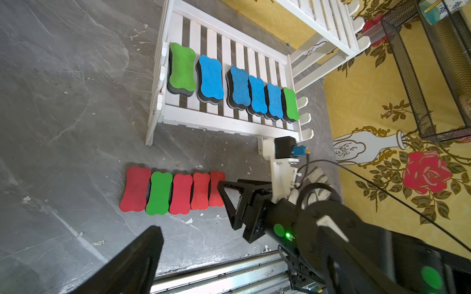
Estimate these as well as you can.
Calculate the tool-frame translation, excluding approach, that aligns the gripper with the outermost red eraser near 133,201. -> Left by 176 mm, down by 123 mm
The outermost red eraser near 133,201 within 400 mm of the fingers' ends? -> Yes
